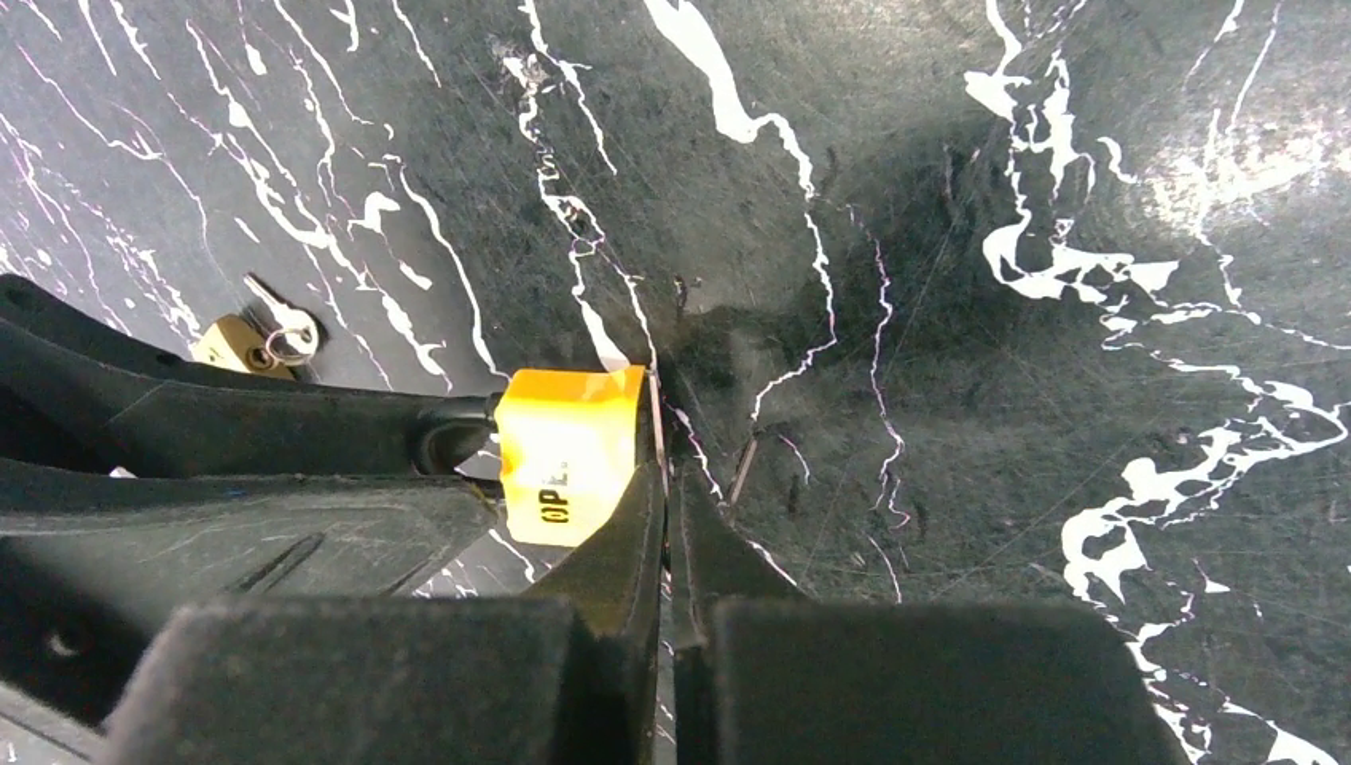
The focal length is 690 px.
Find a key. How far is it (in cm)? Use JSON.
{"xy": [293, 319], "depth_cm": 23.3}
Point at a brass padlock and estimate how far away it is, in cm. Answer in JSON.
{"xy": [227, 349], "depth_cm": 24.2}
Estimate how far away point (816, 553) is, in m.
0.191
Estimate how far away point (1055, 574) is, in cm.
16.2
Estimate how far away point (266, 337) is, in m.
0.247
